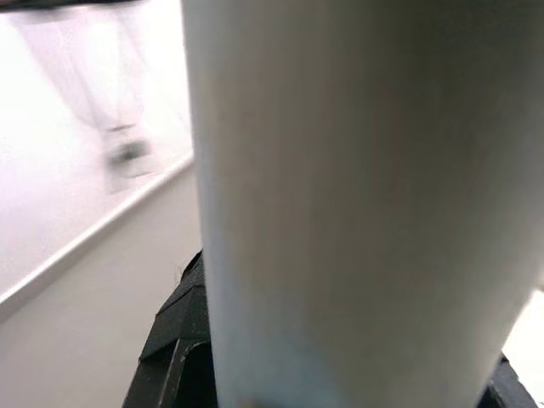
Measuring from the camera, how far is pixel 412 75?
4.1cm

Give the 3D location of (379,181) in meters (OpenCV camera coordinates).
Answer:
(0.014, -0.002, 0.045)

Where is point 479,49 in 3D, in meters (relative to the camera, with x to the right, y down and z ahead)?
(0.025, -0.018, 0.040)

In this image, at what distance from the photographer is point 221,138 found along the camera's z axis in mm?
49

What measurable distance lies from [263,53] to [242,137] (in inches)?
0.43

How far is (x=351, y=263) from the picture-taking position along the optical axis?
0.165 ft

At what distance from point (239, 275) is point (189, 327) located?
0.062 feet

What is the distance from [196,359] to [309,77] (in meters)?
0.053

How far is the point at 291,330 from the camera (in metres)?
0.057

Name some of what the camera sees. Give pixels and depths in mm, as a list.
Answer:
- leg [357,205]: 46 mm

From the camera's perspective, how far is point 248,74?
4.3 centimetres

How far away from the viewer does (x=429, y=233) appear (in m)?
0.047

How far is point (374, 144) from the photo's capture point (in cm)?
4.3

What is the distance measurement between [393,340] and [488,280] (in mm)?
17

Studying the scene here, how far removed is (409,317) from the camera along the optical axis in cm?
5.3
